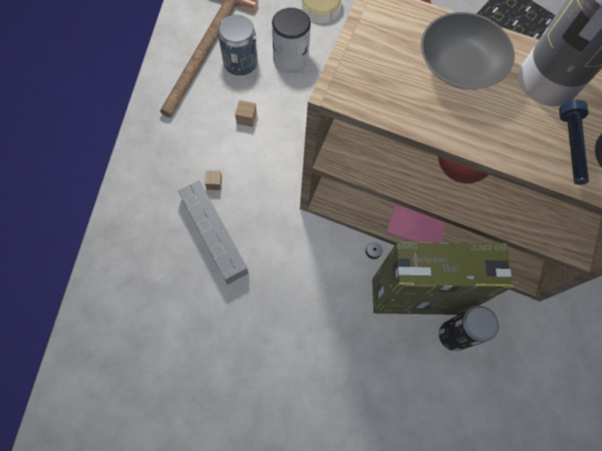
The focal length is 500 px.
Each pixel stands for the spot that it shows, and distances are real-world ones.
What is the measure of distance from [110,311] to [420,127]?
0.596 meters

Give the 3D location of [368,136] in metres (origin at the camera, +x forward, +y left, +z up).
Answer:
(0.784, -0.105, 0.139)

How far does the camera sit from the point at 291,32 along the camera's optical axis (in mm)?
936

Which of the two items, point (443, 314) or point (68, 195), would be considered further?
point (68, 195)

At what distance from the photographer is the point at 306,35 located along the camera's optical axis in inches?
37.36

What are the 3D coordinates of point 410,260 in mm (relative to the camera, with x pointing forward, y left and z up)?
(684, -149, -48)

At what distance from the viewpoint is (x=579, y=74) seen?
0.558 meters

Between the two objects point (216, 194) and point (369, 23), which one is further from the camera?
point (216, 194)

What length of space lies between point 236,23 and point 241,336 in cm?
57.8

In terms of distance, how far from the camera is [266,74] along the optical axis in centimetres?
103.4

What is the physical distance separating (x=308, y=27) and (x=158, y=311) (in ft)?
1.920

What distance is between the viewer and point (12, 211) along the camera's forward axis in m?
1.582

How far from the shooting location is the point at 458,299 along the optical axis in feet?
2.469

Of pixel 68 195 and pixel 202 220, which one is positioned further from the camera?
pixel 68 195

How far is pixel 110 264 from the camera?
2.906 feet

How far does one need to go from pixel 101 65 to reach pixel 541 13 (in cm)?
141.1

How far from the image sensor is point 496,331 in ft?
2.403
